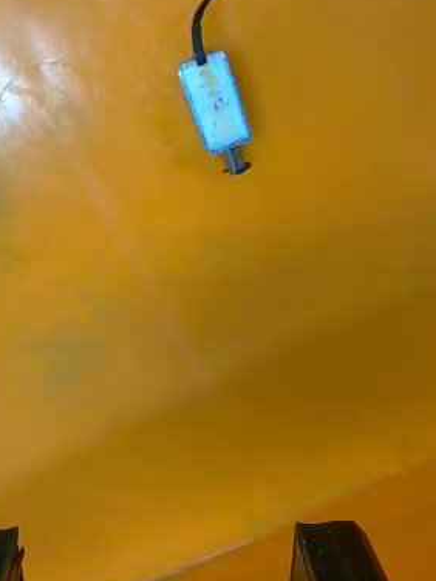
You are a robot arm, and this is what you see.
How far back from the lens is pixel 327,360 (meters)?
It's 0.172 m away.
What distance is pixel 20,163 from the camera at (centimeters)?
Looks like 14.4 cm.
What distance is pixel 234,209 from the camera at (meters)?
Roughly 0.154 m.
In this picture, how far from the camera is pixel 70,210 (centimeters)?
Close to 15.0 cm.
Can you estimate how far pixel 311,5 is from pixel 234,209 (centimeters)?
I get 5.1 cm.
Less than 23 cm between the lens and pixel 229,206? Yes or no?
yes
